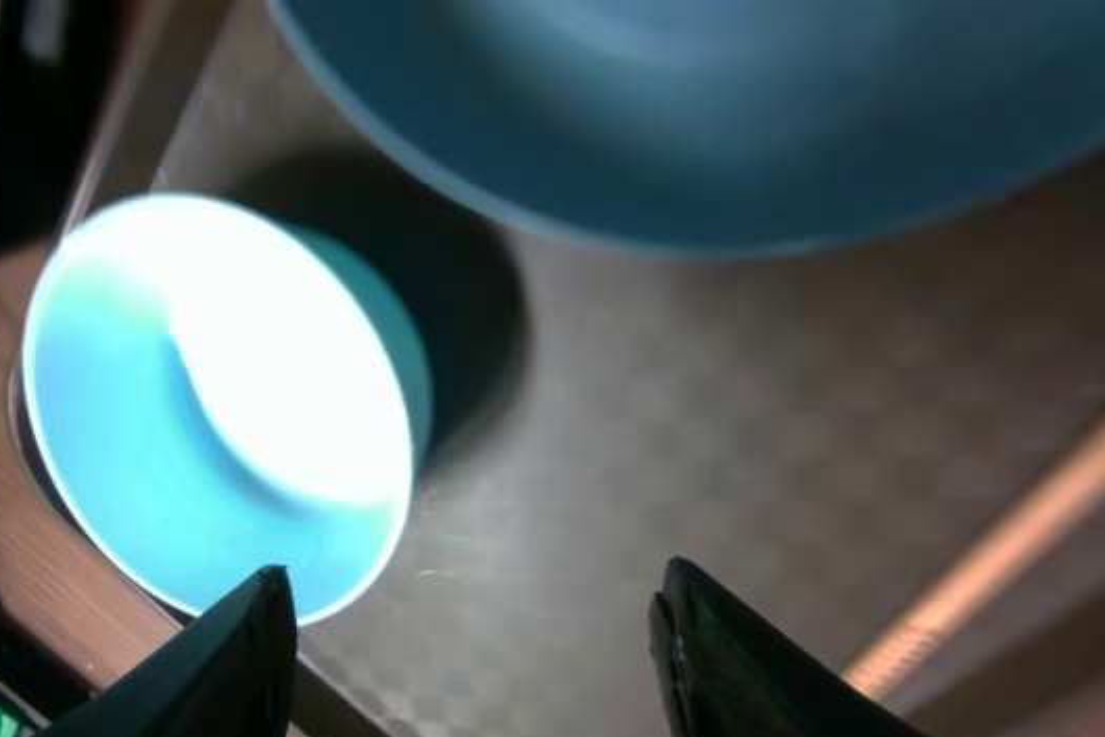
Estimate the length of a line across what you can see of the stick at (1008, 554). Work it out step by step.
True size ≈ 1.3 cm
Opposite edges: (987, 532), (1023, 570)
Size in the image = √((1023 − 987)² + (570 − 532)²) = 52 px
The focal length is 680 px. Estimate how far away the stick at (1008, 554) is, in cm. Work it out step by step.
Depth = focal length × true size / size in the image = 680 × 1.3 / 52 = 17.0 cm
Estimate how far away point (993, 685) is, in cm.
17.8
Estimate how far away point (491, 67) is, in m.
0.164
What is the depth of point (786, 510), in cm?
18.3
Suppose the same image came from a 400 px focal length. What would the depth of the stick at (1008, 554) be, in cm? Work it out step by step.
Depth = focal length × true size / size in the image = 400 × 1.3 / 52 = 10.0 cm
